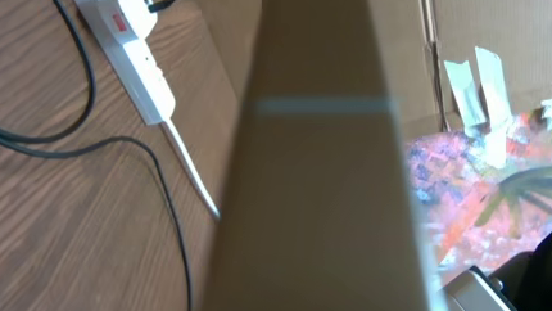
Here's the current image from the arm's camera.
Q1. The spot at pixel (222, 120): less than 60 cm from camera?
[1] No [2] Yes
A1. [1] No

Q2. The spot at pixel (130, 242): less than 30 cm from camera?
[1] No [2] Yes
A2. [1] No

Q3. The spot at pixel (198, 229): less than 40 cm from camera?
[1] No [2] Yes
A3. [1] No

Q4. The spot at pixel (514, 185): less than 200 cm from camera?
[1] No [2] Yes
A4. [2] Yes

Q5. The spot at pixel (99, 215): less than 70 cm from camera?
[1] Yes [2] No
A5. [1] Yes

Q6. The spot at pixel (506, 275): less than 11 cm from camera?
[1] No [2] Yes
A6. [1] No

Q7. Please tell me the depth of the spot at pixel (512, 125) as seen from the camera.
[1] 202.2 cm [2] 96.1 cm
A7. [2] 96.1 cm

